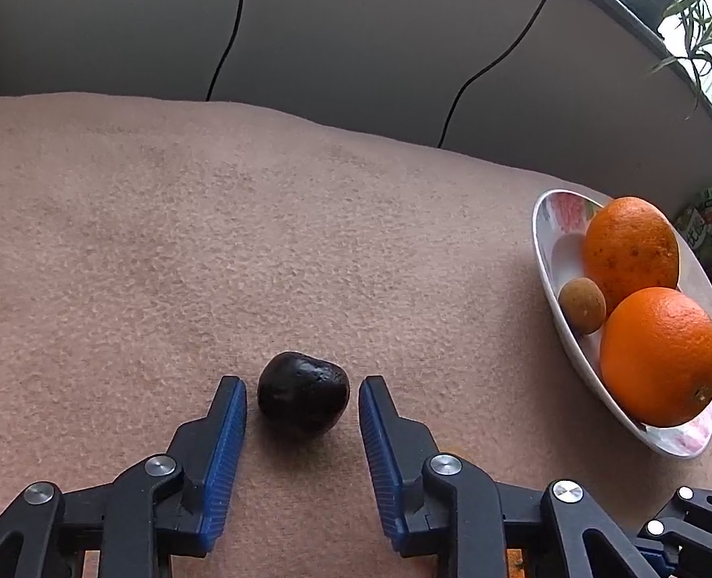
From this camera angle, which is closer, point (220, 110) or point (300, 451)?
point (300, 451)

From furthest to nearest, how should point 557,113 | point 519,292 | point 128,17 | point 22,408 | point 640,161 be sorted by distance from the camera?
point 640,161 → point 557,113 → point 128,17 → point 519,292 → point 22,408

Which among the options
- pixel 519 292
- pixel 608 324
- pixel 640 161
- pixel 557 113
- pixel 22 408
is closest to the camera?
pixel 22 408

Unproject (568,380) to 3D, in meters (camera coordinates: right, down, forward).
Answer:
(0.107, 0.045, 0.183)

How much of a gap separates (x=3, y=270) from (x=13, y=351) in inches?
1.38

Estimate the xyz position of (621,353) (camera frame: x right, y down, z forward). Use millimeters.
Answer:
(124, 30, 160)

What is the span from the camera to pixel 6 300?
10.6cm

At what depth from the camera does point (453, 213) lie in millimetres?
227

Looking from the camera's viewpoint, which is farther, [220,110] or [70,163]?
[220,110]

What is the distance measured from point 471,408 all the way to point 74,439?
5.53 inches

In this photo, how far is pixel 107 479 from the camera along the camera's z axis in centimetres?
9.3

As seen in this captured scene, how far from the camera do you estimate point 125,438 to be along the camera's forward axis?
10.2 centimetres

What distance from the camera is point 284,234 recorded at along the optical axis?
0.560 feet

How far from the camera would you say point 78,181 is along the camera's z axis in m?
0.146

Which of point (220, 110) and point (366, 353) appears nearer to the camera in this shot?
point (366, 353)

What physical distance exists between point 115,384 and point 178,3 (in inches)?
12.12

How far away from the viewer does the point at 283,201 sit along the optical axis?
7.14 inches

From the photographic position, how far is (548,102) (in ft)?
1.372

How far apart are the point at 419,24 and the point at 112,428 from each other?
1.246ft

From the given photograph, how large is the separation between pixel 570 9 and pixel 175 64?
40.6cm

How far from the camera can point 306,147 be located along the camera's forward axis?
21.3cm

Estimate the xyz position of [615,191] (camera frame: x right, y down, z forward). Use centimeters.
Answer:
(44.9, -16.0, 58.9)

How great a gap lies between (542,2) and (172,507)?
17.97 inches
